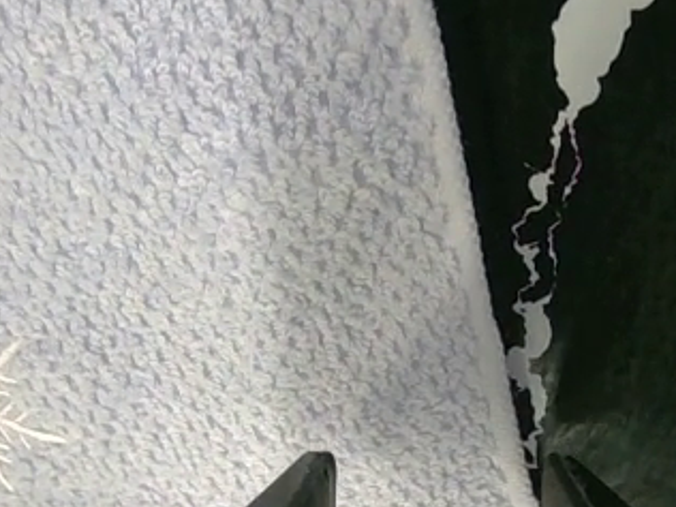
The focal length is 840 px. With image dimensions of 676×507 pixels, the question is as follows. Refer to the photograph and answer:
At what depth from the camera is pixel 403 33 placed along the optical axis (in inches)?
5.32

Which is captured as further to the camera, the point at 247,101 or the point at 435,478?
the point at 435,478

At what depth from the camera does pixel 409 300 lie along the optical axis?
153 mm

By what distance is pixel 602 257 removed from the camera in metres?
0.140

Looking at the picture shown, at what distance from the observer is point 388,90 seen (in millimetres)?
139

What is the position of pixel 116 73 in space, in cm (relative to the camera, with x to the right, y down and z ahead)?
(-3.6, -2.9, 15.1)

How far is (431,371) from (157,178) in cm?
6.0

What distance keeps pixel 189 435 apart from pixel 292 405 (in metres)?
0.025

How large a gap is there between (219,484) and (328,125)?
0.276 ft

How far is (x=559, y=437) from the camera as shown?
0.156 meters

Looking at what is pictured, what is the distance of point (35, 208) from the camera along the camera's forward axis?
0.546 feet

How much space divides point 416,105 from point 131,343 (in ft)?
0.250

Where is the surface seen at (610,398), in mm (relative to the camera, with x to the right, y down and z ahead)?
(51, 27, 149)

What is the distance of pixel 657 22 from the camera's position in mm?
124

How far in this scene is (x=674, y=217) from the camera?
0.134 m

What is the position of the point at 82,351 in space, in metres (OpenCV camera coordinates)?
(-0.052, 0.020, 0.177)

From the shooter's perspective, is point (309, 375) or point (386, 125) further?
point (309, 375)

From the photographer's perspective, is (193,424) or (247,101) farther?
(193,424)

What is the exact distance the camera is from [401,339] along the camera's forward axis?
0.156 metres

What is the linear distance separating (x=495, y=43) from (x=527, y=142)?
16 mm

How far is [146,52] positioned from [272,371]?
62mm
